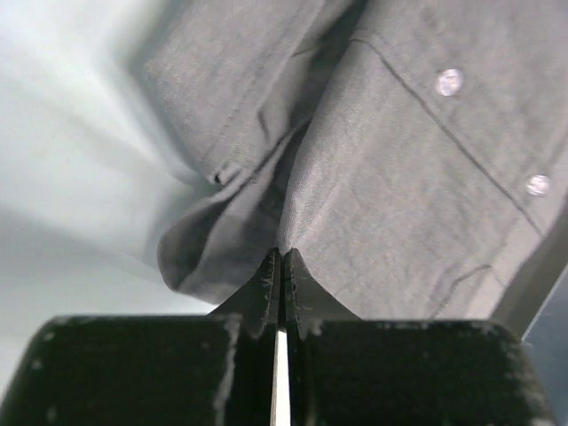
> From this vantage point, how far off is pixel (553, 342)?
The depth is 0.403 metres.
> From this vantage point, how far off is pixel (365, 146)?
The depth is 0.160 metres.
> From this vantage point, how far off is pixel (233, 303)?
The depth is 0.088 metres.
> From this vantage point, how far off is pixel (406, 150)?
The depth is 0.173 metres.
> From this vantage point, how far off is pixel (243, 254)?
The depth is 0.151 metres.
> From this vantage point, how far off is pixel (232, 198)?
The depth is 0.143 metres.
